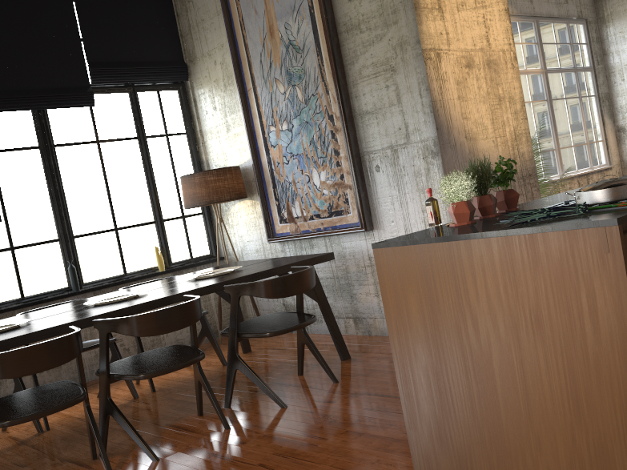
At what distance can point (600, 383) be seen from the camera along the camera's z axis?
2.68 metres

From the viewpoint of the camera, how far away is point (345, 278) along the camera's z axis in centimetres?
756

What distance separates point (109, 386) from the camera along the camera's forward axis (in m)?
4.95

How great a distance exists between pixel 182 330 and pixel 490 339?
6.17 m

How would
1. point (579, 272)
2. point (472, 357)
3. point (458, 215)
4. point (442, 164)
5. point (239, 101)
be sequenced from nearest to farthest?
point (579, 272) → point (472, 357) → point (458, 215) → point (442, 164) → point (239, 101)

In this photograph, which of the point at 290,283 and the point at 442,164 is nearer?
the point at 290,283

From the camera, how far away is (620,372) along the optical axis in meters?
2.61

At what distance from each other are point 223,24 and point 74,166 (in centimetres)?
239

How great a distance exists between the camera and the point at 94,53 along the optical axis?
27.1 ft

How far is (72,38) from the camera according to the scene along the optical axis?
26.6ft

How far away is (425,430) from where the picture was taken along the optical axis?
134 inches

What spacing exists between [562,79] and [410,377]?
13333mm

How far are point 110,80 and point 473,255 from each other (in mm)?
6424

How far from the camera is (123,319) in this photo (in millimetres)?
4742

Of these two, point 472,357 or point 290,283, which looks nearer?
point 472,357

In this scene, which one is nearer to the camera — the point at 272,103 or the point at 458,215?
the point at 458,215

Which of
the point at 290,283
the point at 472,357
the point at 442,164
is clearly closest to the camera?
the point at 472,357

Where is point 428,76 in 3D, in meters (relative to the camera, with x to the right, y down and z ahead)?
(1.02, -1.41, 6.31)

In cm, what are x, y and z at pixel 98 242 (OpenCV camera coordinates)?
(-247, 8, 819)

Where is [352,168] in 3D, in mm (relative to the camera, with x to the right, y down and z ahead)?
(389, -657, 7018)

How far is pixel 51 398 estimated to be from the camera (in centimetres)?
459

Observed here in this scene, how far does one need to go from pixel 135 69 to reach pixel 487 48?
415 centimetres

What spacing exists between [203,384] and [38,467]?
129 centimetres
